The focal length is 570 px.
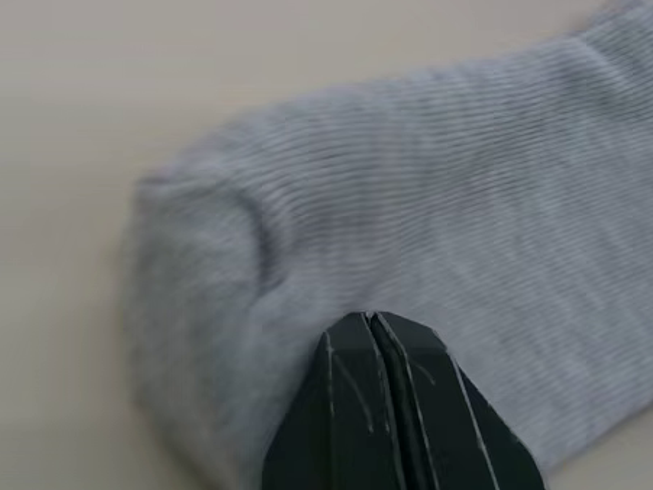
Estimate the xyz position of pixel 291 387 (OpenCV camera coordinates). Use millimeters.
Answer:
(-5, 19, 76)

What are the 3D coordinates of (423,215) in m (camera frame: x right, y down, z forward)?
(0.017, -0.005, 0.102)

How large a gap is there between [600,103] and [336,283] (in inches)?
3.16

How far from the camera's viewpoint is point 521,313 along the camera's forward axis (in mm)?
105

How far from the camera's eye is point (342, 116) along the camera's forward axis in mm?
96

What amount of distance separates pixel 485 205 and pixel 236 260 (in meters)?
0.055

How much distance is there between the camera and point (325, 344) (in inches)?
2.86

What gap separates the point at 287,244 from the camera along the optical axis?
0.084 meters

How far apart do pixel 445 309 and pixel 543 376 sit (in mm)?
21

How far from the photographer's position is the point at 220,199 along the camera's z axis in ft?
0.259

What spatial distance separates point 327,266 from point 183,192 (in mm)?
25

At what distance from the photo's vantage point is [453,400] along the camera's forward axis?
6.7cm

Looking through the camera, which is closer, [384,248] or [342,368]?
[342,368]

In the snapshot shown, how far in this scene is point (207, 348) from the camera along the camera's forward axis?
7.5cm

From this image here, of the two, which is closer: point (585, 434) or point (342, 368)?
point (342, 368)

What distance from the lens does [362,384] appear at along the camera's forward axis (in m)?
0.067

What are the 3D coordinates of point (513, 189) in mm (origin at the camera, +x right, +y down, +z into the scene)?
(37, -11, 114)

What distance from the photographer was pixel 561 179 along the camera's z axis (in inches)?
4.74

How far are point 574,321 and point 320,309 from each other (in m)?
0.053

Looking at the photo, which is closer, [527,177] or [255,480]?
[255,480]
